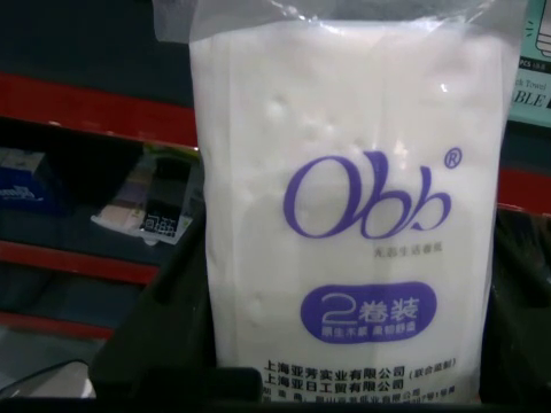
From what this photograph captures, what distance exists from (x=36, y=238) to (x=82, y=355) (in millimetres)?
495

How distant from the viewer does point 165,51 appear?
1.258 feet

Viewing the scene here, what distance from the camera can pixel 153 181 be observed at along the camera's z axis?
73.3 centimetres

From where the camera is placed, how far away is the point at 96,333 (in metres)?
1.08

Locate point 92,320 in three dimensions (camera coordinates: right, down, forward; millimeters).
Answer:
(-488, 305, 1057)

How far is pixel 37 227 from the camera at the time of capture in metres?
0.75

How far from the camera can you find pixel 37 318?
1.06 metres

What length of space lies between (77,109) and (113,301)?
84.9 centimetres

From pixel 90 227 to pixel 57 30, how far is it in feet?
1.45

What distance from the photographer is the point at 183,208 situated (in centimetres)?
71.8

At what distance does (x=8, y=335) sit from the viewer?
1.12 metres

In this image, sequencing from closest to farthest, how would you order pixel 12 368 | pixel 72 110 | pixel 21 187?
pixel 72 110 < pixel 21 187 < pixel 12 368

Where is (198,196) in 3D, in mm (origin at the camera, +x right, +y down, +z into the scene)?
(-146, -19, 733)

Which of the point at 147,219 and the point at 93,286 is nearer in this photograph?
the point at 147,219

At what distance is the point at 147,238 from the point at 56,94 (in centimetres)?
39.3

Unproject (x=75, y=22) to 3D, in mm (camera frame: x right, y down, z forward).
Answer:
(-199, -184, 394)

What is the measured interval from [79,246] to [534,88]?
0.74 metres

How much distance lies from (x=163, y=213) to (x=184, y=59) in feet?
1.25

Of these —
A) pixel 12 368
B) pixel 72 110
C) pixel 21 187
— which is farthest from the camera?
pixel 12 368

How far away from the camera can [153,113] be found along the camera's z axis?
0.35m

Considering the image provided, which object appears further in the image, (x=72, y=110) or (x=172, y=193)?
(x=172, y=193)

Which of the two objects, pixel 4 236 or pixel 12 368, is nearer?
pixel 4 236

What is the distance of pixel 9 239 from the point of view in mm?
738
